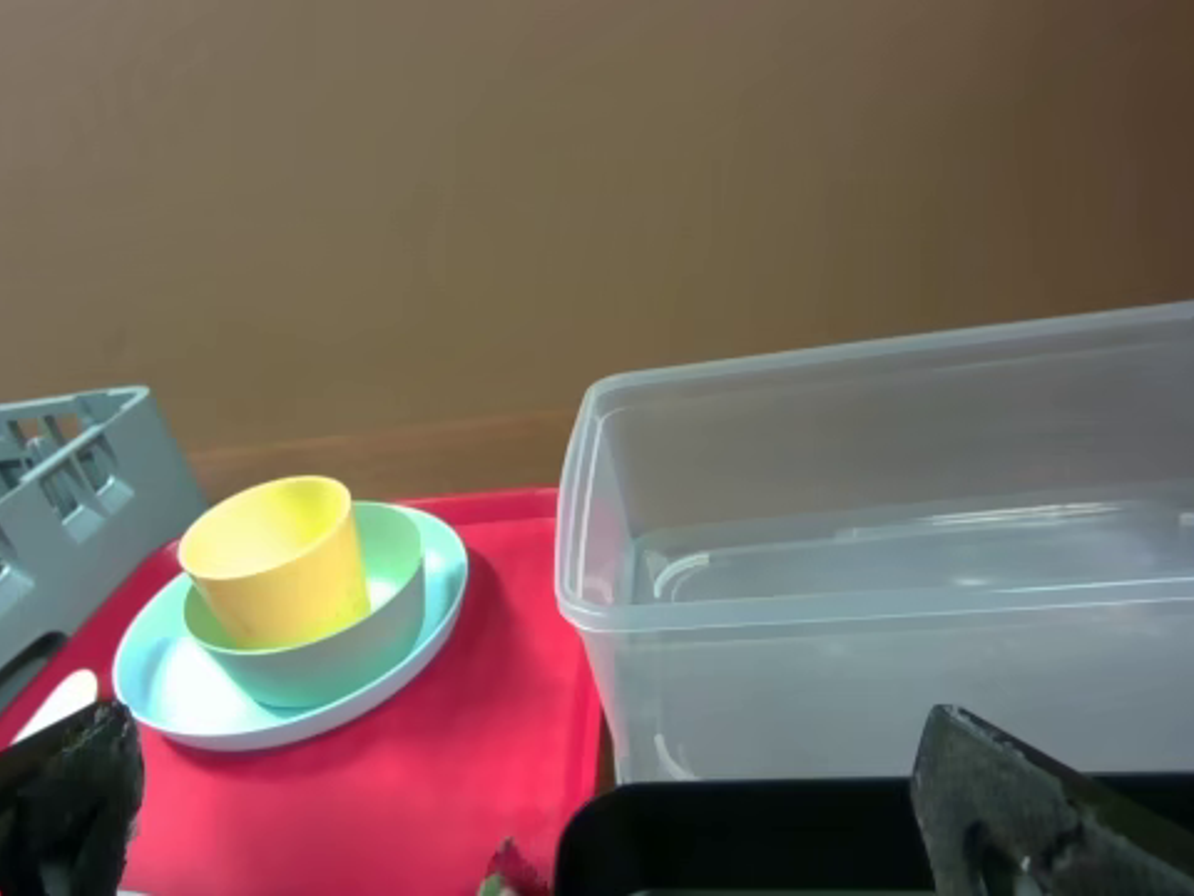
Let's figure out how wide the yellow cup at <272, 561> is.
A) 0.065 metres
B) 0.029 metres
A) 0.065 metres

